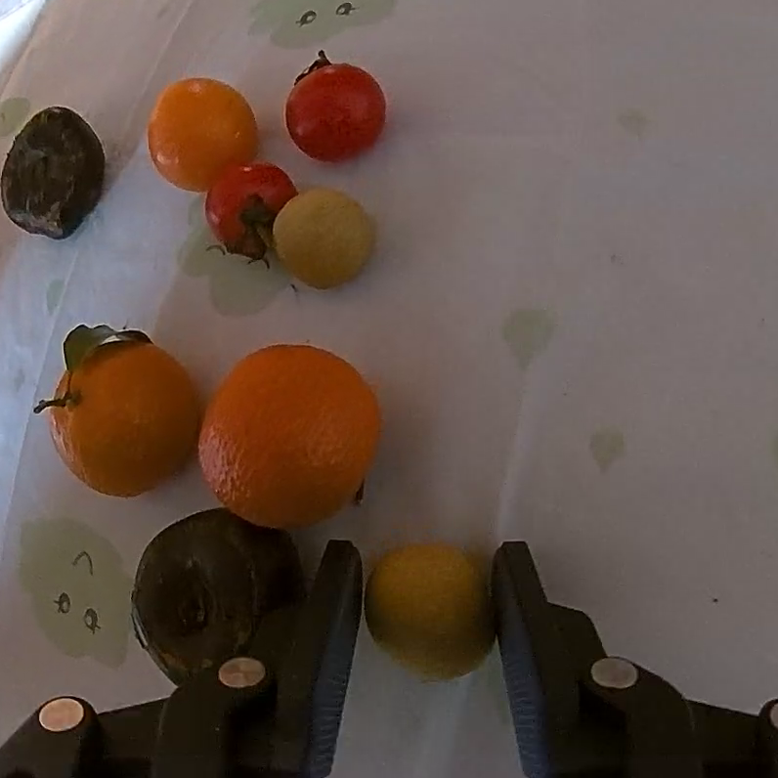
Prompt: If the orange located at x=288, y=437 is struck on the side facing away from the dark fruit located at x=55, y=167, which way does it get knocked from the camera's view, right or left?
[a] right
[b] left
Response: b

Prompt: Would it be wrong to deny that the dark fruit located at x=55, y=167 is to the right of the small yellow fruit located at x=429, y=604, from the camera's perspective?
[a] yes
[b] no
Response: b

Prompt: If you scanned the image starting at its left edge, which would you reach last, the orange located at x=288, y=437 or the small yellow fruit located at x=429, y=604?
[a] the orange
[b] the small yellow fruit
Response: b

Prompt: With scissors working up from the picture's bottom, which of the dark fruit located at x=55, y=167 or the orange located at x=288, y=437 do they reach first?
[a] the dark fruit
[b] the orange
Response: b

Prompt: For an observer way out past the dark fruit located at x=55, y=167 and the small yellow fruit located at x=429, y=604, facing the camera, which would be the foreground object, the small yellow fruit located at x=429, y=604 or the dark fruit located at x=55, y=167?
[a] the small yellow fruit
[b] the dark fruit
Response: b

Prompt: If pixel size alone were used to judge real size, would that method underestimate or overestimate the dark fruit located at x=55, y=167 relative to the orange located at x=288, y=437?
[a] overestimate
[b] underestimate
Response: b

